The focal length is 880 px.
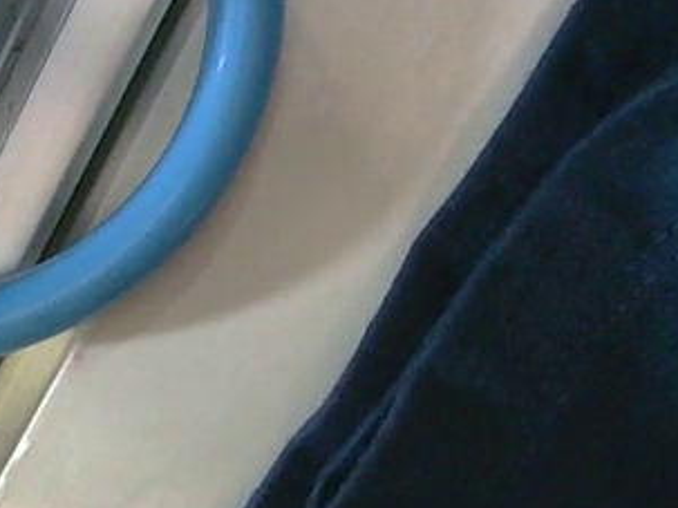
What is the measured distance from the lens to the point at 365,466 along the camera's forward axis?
0.383 feet

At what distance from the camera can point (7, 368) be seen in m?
0.111

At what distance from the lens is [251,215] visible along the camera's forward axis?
11.4 centimetres

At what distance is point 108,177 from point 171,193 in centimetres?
1.2

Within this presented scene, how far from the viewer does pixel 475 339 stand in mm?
118

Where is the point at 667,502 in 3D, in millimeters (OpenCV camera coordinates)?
(46, 35, 129)

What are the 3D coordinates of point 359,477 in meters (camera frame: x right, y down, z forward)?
(0.003, 0.030, 0.117)

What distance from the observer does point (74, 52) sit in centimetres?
10.5

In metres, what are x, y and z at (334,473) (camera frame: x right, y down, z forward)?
(-0.001, 0.029, 0.117)

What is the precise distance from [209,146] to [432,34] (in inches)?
1.28

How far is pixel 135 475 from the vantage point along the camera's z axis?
119mm

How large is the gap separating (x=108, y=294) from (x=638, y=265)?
0.067 meters

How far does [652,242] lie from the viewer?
11.8cm

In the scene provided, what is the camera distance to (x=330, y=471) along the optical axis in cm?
11.7

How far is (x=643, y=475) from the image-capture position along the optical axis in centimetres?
12.7

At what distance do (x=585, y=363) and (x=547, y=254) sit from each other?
0.016 m

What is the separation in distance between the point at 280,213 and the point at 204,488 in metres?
0.040
